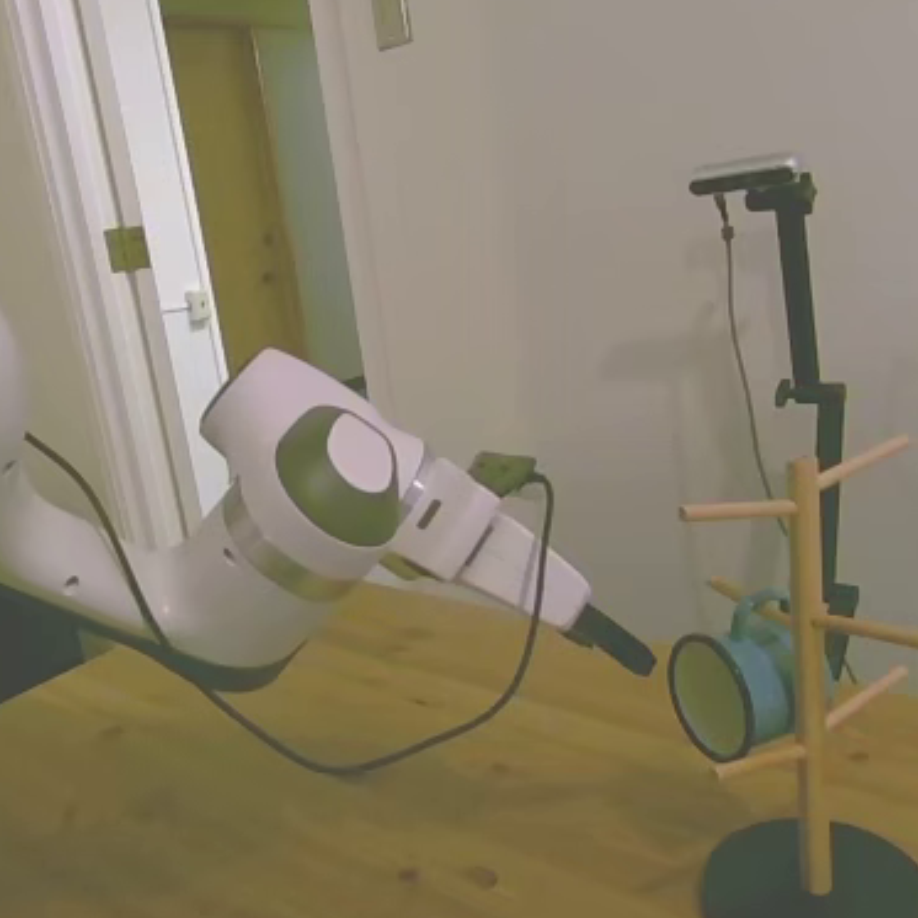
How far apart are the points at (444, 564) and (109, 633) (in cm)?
19.9
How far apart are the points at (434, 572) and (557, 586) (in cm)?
7.7
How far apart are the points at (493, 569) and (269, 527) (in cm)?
14.6
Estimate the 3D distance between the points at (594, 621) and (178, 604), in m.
0.275
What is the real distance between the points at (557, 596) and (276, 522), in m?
0.185
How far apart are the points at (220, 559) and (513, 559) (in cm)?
17.6
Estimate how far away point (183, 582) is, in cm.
56.9
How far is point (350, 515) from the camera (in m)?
0.531
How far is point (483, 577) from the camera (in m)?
0.596
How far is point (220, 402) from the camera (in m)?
0.599
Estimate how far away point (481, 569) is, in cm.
59.7
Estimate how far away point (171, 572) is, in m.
0.578
